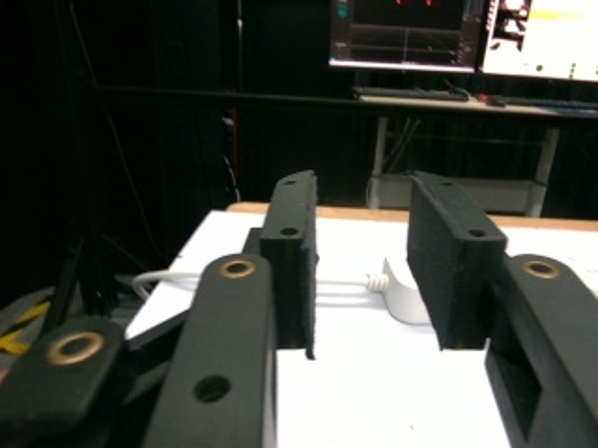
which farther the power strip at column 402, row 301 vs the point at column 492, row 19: point at column 492, row 19
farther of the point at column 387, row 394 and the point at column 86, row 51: point at column 86, row 51
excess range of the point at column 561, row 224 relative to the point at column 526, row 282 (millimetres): 474
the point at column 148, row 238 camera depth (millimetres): 1467
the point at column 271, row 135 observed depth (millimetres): 2072
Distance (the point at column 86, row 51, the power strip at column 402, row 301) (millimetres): 1289
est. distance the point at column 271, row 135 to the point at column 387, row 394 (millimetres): 1937
